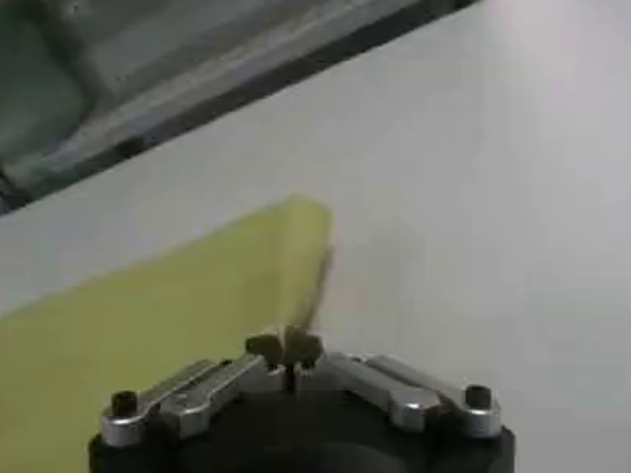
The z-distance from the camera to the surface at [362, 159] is 36 cm.
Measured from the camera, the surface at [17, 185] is 106 cm away.
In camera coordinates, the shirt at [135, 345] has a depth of 30 cm.
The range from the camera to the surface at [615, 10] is 36 cm.
